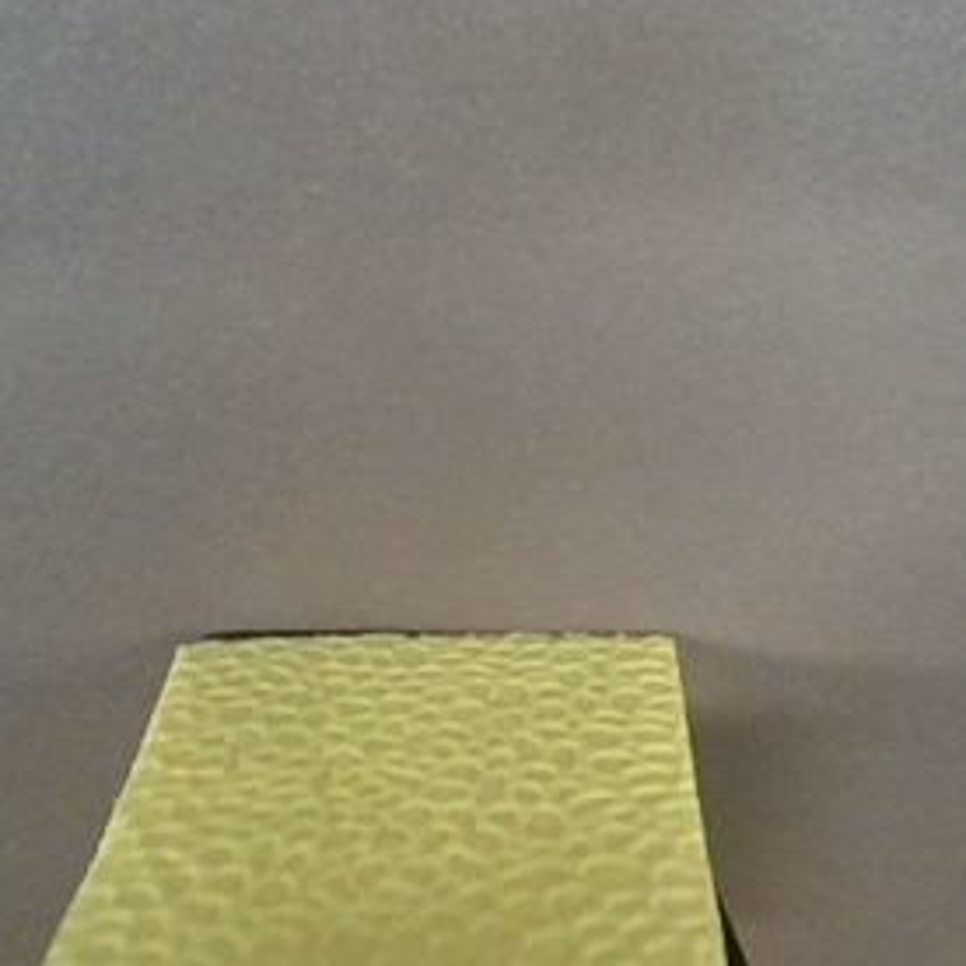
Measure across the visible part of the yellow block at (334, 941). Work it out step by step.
Actual span ≈ 5.6 cm
Endpoints: (54, 941), (719, 941)
Span in the image = 719 − 54 = 665 px
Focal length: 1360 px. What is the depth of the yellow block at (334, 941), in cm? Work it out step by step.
Distance = focal length × actual span ÷ span in the image = 1360 × 5.6 ÷ 665 = 11.5 cm
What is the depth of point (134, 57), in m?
0.145
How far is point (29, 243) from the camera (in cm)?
15.3
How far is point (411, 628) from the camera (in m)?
0.166
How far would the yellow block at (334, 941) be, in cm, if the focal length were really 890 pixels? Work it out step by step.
Distance = focal length × actual span ÷ span in the image = 890 × 5.6 ÷ 665 = 7.5 cm
